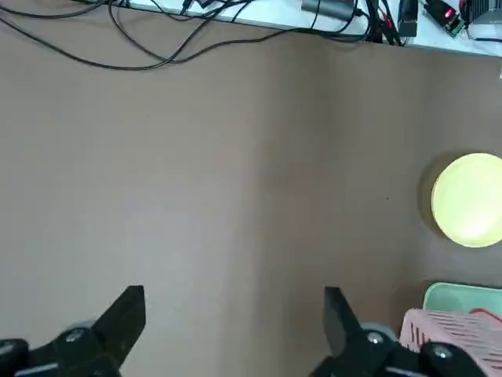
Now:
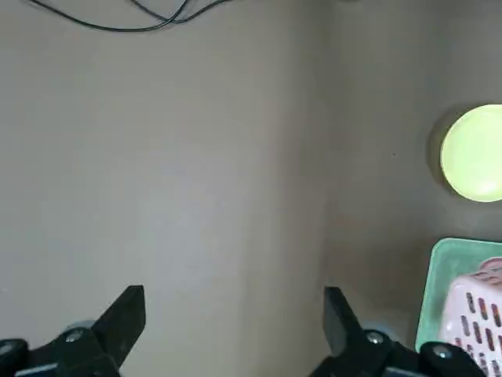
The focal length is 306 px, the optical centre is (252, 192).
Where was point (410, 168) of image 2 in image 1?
[402, 212]
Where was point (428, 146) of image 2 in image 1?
[419, 190]
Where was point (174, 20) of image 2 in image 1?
[172, 60]
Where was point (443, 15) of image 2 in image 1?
[431, 68]
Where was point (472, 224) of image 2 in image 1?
[463, 268]
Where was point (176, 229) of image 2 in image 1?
[165, 269]
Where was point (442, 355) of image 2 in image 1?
on the gripper
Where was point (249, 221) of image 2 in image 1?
[241, 262]
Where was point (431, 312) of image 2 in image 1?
hidden
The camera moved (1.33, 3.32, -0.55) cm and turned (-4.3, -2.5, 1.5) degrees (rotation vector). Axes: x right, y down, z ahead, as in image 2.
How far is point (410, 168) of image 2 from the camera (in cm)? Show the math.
In image 1: (402, 212)
Lens distortion: small
With the camera's turn undone = (402, 212) rotated by (4.3, 2.5, -1.5) degrees = (419, 185)
Parallax in y = 185 - 168 = 17 px
Pixels from centre = 185 - 192 = -7 px
Depth = (focal length * move down - pixels from centre * move ahead) / parallax = (306 * 3.32 - (-7) * (-0.55)) / 17 = (1015.92 - 3.85) / 17 = 1012.07 / 17 = 59.5 cm
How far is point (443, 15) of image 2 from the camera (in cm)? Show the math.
In image 1: (431, 68)
Lens distortion: small
With the camera's turn undone = (431, 68) rotated by (4.3, 2.5, -1.5) degrees = (452, 31)
Parallax in y = 31 - 15 = 16 px
Pixels from centre = 31 - 192 = -161 px
Depth = (focal length * move down - pixels from centre * move ahead) / parallax = (306 * 3.32 - (-161) * (-0.55)) / 16 = (1015.92 - 88.55) / 16 = 927.37 / 16 = 58.0 cm
